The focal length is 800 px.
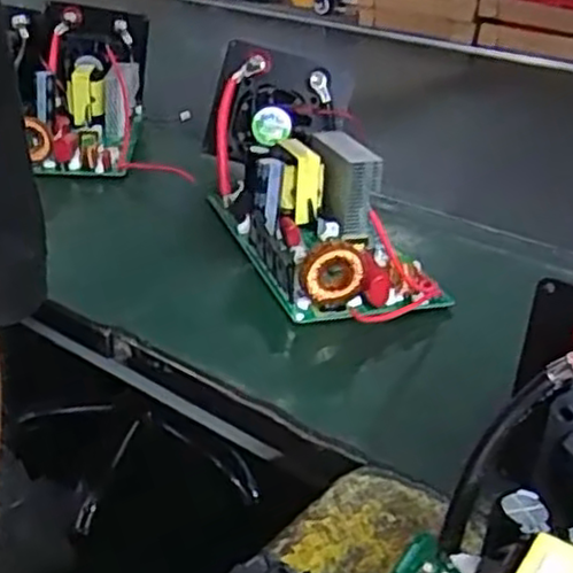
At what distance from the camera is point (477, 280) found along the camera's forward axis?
1.796 ft

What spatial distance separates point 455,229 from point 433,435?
0.835ft

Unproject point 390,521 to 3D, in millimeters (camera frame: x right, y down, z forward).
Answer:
(37, 83, 290)

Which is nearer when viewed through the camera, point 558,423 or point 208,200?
point 558,423

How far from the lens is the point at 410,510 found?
0.976 feet

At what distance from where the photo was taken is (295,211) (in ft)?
1.701

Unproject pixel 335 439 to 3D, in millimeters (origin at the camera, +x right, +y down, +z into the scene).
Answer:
(21, 64, 340)

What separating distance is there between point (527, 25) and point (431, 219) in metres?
0.894

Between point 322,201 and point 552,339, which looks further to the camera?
point 322,201

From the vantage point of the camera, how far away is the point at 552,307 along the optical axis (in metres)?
0.263

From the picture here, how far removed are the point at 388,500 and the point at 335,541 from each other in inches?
1.23

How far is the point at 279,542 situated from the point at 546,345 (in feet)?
0.367

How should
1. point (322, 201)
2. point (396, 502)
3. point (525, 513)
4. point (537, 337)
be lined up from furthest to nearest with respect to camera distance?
1. point (322, 201)
2. point (396, 502)
3. point (537, 337)
4. point (525, 513)

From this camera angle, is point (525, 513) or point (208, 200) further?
point (208, 200)

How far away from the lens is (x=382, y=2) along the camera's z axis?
57.32 inches

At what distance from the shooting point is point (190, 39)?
1.840 metres

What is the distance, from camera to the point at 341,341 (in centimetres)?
42.2

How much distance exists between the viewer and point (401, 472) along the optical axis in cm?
31.8

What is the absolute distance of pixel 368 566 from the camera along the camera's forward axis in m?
0.273

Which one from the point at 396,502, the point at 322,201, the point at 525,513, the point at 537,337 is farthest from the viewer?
the point at 322,201

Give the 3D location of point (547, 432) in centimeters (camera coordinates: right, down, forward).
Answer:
(8.2, 4.6, 25.7)

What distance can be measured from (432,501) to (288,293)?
161 mm

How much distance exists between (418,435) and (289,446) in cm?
5.6
